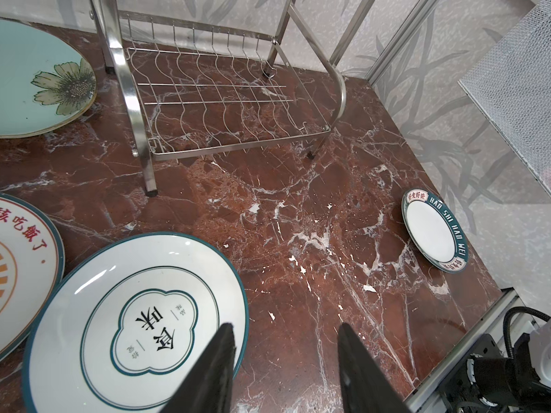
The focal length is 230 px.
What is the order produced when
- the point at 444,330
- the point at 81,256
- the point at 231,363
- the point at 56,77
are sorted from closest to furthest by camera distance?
the point at 231,363
the point at 81,256
the point at 56,77
the point at 444,330

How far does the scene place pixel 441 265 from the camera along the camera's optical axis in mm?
474

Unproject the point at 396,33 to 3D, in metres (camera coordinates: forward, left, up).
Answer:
(0.700, -0.379, 0.507)

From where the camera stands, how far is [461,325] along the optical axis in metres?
0.448

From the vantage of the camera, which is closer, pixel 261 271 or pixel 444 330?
pixel 261 271

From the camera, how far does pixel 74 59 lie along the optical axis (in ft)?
1.219

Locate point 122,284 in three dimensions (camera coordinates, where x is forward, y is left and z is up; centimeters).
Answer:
(27.8, 17.5, -8.4)

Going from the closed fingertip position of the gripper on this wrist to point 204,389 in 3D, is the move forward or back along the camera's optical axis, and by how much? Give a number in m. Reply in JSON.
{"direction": "back", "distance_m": 0.028}

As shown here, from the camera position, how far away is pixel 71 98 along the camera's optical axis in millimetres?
351

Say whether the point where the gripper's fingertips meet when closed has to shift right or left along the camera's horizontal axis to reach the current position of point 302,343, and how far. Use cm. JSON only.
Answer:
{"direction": "right", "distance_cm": 3.4}

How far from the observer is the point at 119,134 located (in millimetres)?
365

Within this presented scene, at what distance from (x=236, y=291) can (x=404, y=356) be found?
30.1 cm

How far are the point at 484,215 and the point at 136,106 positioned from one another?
2.640ft

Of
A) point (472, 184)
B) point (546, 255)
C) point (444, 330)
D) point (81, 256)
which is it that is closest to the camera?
point (81, 256)

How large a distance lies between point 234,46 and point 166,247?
0.462 metres

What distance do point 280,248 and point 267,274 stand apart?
45 millimetres

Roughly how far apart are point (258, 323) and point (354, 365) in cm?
27.1

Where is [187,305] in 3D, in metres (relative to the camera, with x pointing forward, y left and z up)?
(0.293, 0.107, -0.113)

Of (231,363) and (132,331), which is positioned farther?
(132,331)

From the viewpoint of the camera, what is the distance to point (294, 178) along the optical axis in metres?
0.458

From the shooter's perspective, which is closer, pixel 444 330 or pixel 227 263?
pixel 227 263

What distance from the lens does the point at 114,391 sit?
23.8cm

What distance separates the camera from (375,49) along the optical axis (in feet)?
2.395

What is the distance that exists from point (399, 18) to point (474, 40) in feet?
0.700

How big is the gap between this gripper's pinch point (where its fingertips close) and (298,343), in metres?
0.263

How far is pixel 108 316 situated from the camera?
0.858ft

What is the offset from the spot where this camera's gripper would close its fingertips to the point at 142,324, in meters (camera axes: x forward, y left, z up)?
(0.175, 0.153, -0.073)
